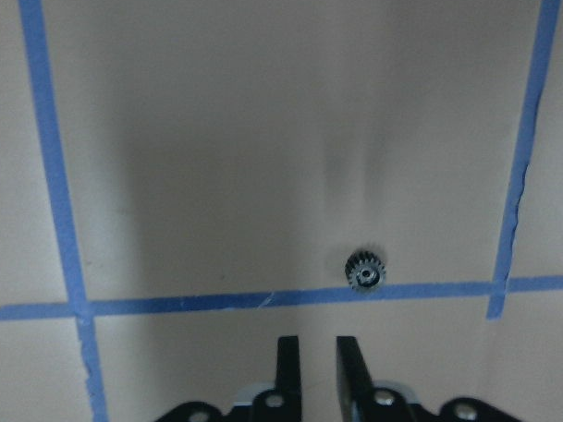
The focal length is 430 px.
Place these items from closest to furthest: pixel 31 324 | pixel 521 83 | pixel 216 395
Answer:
pixel 521 83, pixel 31 324, pixel 216 395

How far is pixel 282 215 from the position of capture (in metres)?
0.23

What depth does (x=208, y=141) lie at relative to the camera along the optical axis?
0.714ft

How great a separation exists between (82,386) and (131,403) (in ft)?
0.10

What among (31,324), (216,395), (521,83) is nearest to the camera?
(521,83)

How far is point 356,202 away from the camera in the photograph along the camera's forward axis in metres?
0.23

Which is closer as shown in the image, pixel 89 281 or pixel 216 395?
pixel 89 281

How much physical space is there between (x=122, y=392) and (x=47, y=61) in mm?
191

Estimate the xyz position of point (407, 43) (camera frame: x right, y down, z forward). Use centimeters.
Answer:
(6.2, -8.2, 20.9)

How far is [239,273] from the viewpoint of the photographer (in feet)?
0.79

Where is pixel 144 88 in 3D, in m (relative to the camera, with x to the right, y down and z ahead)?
(-0.066, -0.059, 0.207)

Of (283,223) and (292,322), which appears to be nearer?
(283,223)

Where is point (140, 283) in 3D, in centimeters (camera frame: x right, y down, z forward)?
(-7.8, 4.0, 24.0)

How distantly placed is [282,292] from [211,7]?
0.15m

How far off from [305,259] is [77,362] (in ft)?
0.48

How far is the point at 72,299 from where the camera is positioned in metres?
0.24

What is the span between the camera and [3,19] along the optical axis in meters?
0.19

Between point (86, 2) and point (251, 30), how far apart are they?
0.08 meters

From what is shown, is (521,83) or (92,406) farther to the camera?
(92,406)

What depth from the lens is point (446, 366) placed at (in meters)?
0.27

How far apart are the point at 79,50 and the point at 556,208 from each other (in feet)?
0.87

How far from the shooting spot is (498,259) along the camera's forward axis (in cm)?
25.1

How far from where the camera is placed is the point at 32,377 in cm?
25.3
